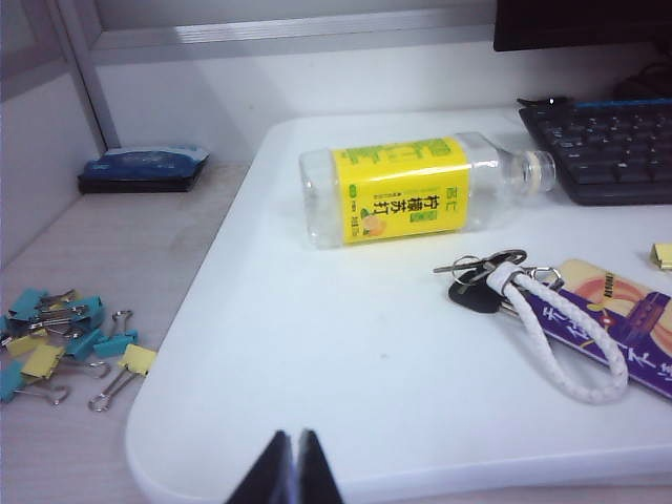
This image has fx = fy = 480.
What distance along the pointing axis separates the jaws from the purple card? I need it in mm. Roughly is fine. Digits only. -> 127
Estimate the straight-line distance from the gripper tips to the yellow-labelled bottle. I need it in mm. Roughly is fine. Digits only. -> 228
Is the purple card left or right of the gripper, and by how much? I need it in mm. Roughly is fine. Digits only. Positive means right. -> 144
